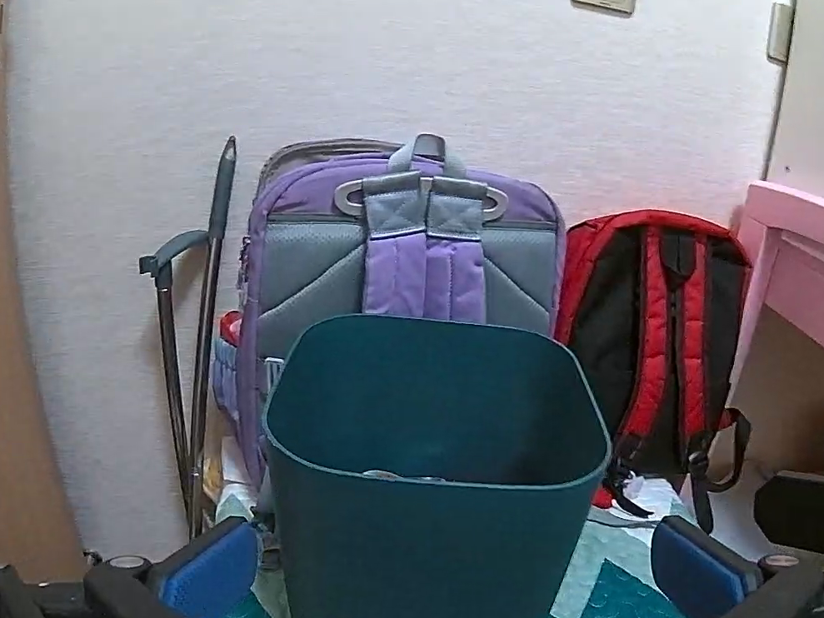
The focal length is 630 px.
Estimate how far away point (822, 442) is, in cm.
105.7
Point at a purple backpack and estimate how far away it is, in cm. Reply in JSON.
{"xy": [367, 226], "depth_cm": 51.7}
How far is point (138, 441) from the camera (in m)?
0.811
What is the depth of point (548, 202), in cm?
56.5
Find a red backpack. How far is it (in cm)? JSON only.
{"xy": [653, 282], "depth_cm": 74.5}
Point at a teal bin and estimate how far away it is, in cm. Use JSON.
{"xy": [421, 583], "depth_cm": 38.3}
